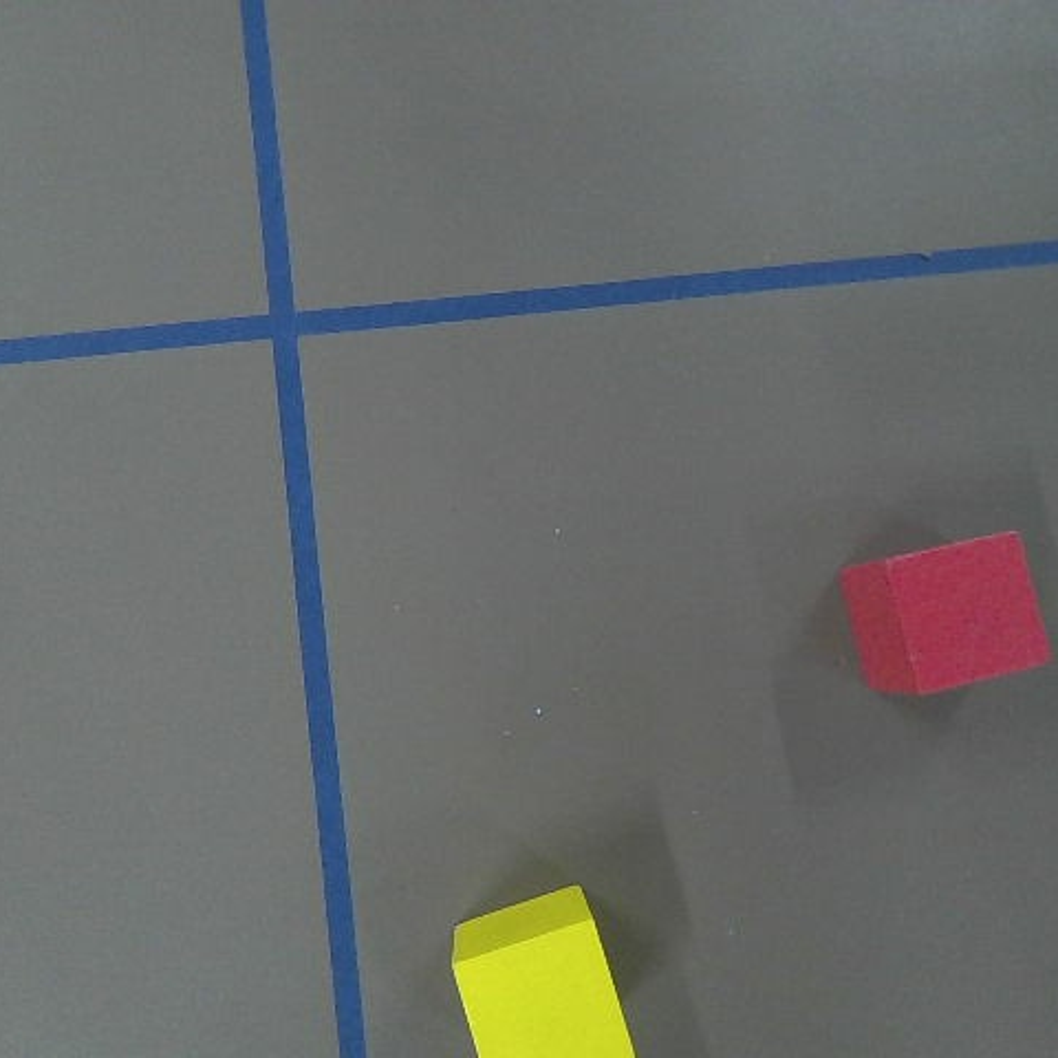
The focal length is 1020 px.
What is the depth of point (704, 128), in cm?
43.1
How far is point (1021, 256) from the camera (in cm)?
43.2
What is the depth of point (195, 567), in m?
0.404
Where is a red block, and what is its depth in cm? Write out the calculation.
Pixel: (944, 616)
Opposite edges: (856, 638), (1033, 594)
Size in pixels = √((1033 − 856)² + (638 − 594)²) = 182 px
Actual size ≈ 6.5 cm
Depth = focal length × actual size ÷ size in pixels = 1020 × 6.5 ÷ 182 = 36.4 cm
